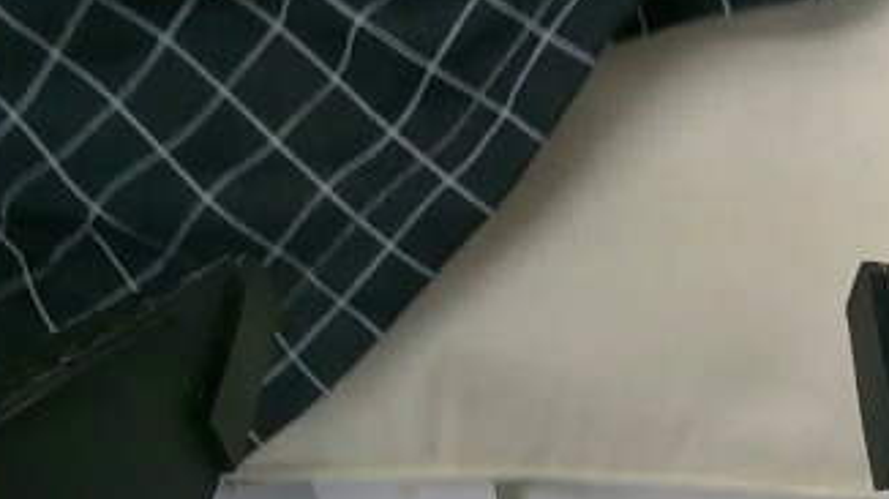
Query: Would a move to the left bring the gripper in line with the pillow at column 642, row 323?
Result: no
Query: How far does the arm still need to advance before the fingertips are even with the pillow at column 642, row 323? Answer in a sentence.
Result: Along the gripper's pointing direction, the pillow at column 642, row 323 lies ahead of the fingertips by 47 millimeters.
